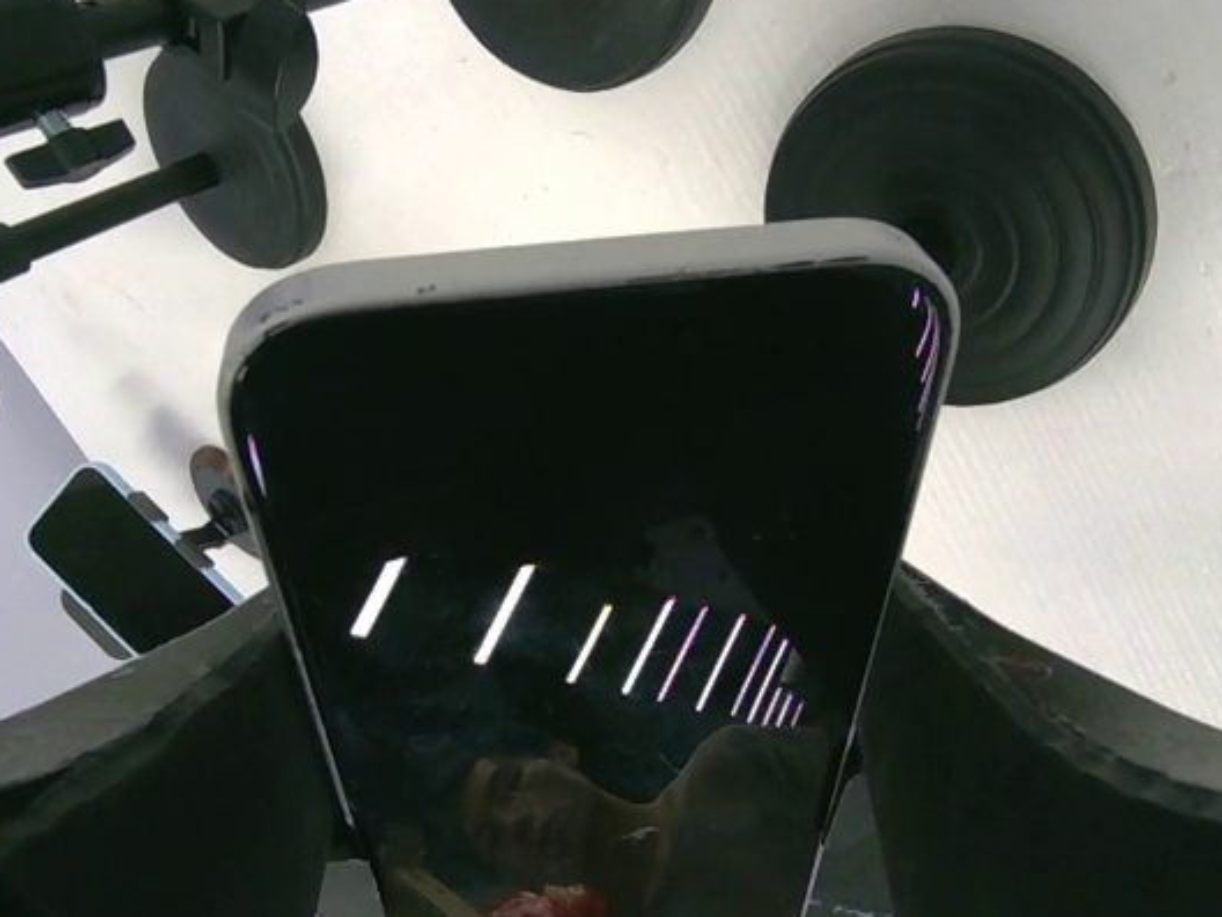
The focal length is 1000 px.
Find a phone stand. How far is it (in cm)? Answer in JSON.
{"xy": [959, 140], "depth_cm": 26.6}
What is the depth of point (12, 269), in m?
0.40
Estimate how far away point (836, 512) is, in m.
0.10
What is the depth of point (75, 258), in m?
0.65
